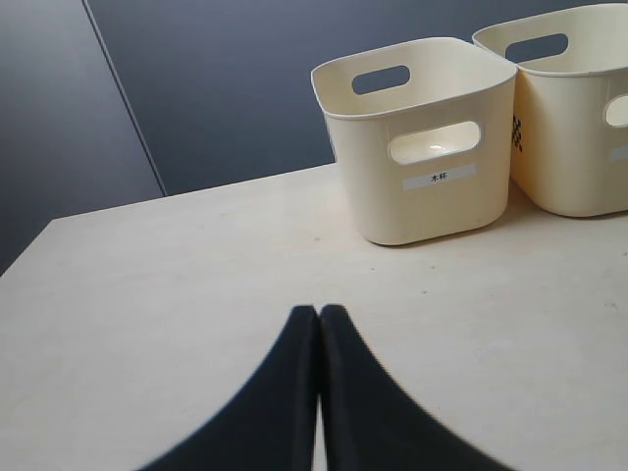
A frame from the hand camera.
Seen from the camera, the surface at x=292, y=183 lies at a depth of 70.1 centimetres.
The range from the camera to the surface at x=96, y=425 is 38.0 centimetres.
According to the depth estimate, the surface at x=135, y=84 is 102.3 centimetres from the camera.
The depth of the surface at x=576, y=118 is 43.7 centimetres.
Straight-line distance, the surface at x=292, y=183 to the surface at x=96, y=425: 40.8 centimetres.
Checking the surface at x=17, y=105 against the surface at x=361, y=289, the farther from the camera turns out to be the surface at x=17, y=105.
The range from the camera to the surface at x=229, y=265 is 54.3 centimetres.
